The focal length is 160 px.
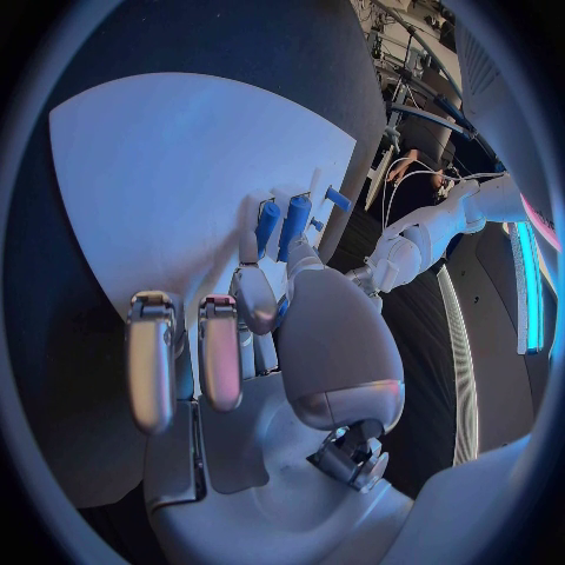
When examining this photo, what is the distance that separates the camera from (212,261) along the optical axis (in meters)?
0.121

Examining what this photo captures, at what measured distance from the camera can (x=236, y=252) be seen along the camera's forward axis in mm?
140

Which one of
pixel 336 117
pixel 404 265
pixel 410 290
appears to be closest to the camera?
pixel 336 117

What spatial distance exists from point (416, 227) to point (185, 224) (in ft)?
1.355

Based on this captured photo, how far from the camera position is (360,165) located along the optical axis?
1.252 ft

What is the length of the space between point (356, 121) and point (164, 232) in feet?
1.061

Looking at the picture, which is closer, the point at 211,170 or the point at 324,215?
the point at 211,170

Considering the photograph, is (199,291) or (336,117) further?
(336,117)

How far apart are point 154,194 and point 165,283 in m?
0.049

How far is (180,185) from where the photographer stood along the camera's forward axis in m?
0.071

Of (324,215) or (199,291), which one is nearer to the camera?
(199,291)

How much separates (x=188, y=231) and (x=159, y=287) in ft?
0.119

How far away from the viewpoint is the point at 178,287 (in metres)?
0.102

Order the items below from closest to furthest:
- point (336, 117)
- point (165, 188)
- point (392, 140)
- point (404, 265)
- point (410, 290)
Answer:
point (165, 188) → point (336, 117) → point (404, 265) → point (392, 140) → point (410, 290)

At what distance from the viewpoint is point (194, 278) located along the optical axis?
11.3cm

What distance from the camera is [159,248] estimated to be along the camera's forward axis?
0.253 feet

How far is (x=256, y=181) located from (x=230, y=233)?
39mm

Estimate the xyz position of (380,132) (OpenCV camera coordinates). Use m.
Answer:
(0.371, -0.434, 0.400)

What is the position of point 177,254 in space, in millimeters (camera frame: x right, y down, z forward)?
(-66, -14, 90)

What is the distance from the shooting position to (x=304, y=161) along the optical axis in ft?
0.495

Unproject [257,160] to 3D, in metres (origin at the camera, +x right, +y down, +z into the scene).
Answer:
(-0.016, -0.073, 0.104)

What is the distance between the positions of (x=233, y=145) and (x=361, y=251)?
177.7 cm

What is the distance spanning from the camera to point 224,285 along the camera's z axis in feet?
0.495
